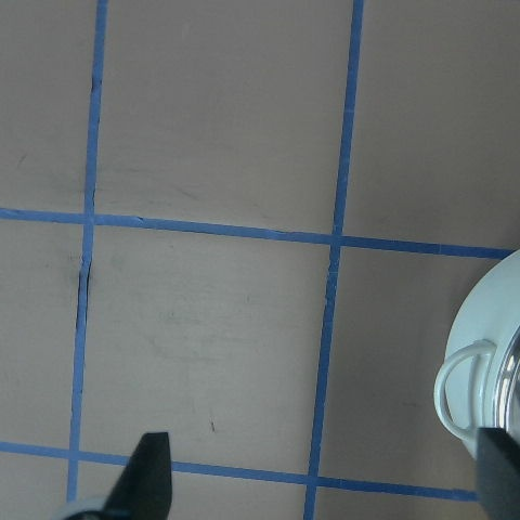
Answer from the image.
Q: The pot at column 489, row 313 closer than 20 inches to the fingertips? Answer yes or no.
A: Yes.
